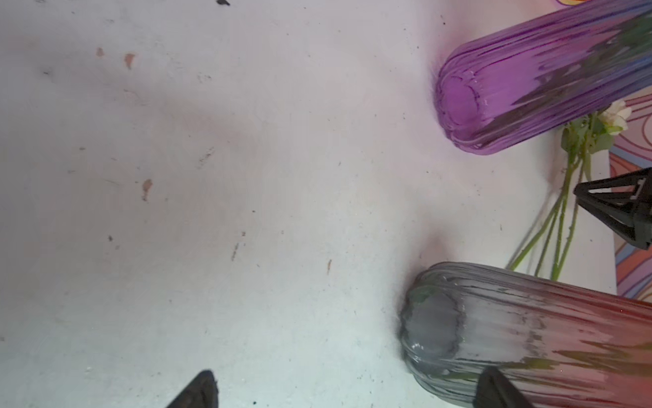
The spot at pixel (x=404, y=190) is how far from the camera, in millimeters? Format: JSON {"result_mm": 291}
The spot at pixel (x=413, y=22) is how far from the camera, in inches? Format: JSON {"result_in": 13}
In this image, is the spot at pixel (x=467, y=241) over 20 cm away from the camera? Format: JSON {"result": true}
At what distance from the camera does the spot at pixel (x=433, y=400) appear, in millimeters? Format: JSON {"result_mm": 285}
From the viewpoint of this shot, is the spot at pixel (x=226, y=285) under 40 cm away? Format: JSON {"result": true}
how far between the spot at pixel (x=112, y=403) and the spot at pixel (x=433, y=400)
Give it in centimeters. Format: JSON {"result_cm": 24}
